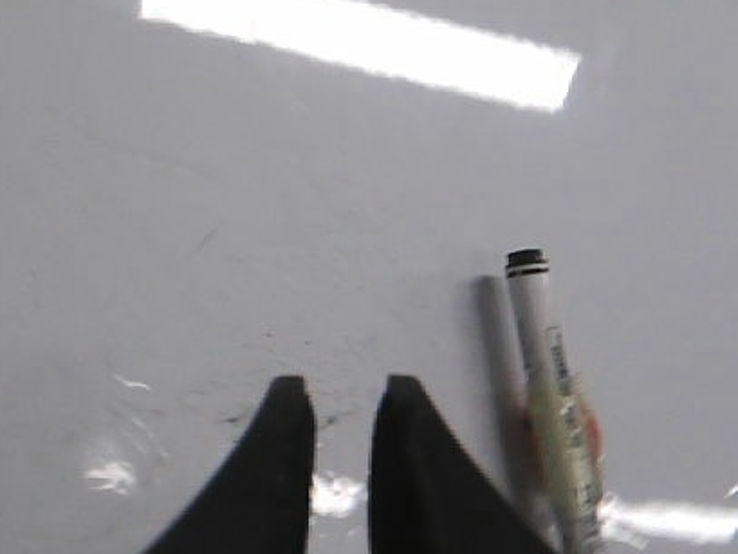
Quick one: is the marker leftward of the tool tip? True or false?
false
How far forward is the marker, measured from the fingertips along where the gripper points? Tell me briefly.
15.6 centimetres in the pointing direction.
